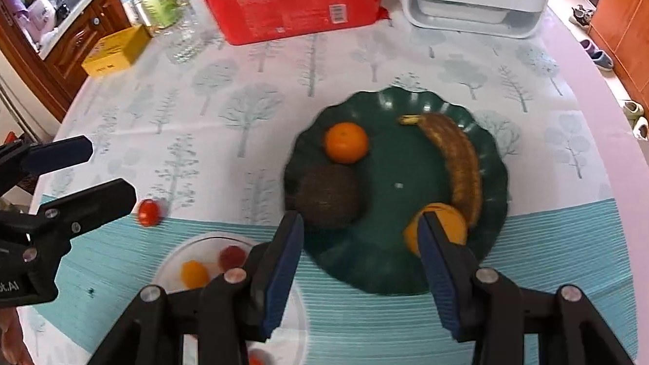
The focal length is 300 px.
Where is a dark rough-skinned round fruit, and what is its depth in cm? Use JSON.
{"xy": [327, 195], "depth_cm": 26.3}
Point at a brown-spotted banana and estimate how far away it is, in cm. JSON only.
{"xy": [456, 160], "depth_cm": 29.9}
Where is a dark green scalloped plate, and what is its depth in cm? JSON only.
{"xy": [398, 190], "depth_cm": 31.5}
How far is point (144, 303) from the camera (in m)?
0.06
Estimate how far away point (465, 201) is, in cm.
27.6
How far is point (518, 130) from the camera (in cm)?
35.4
